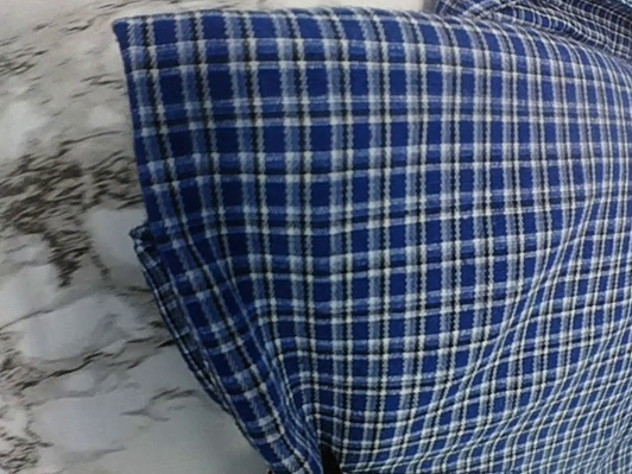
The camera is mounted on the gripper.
- Say the depth of the spot at (241, 397). Reply in plain English.
- The distance between the lens and the spot at (241, 397) is 75mm.
- what is distance between the spot at (241, 397) and the spot at (485, 49)
Reply in plain English.
- As the crow flies, the spot at (241, 397) to the spot at (485, 49) is 93mm.
- How far does the camera sit from the spot at (601, 194)? Reply in plain English.
- Seen from the camera, the spot at (601, 194) lies at a depth of 95mm.
- Identify the one closer to the camera: the spot at (139, 389) or the spot at (158, 122). Reply in plain English.
- For the spot at (139, 389) versus the spot at (158, 122), closer to the camera is the spot at (158, 122).
- How far is the spot at (594, 202) located from the spot at (139, 389)? Reply in plain English.
- A string stretched from the spot at (594, 202) to the spot at (139, 389) would measure 130mm.
- quick q: the spot at (150, 349) under 43mm from the cam?
- No.
- Is distance camera to the spot at (485, 49) smaller than 200mm?
- Yes.
- Find the distance between the spot at (150, 349) and the spot at (158, 122). Reply in plain English.
- The real-world distance between the spot at (150, 349) and the spot at (158, 122) is approximately 52mm.
